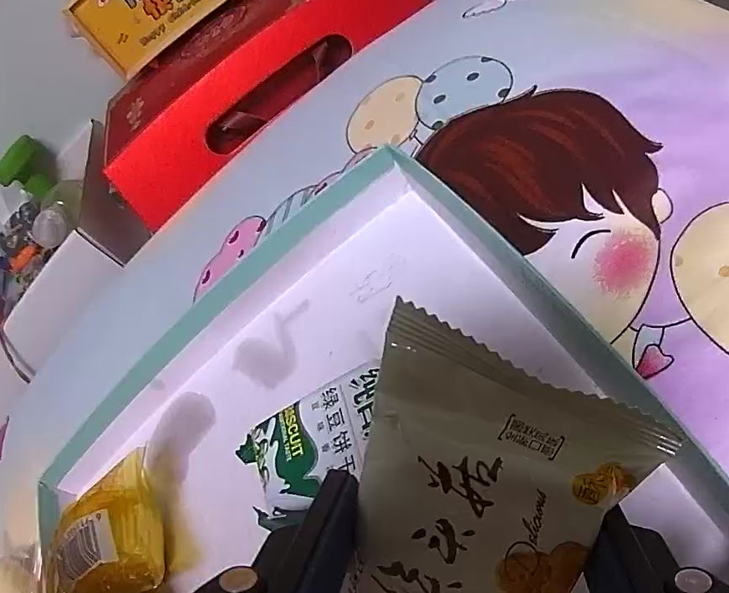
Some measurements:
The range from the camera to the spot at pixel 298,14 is 408 mm.
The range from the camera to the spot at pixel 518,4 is 294 mm.
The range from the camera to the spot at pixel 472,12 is 313 mm.
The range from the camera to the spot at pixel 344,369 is 215 mm.
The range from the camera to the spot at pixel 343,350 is 221 mm.
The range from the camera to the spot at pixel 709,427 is 126 mm.
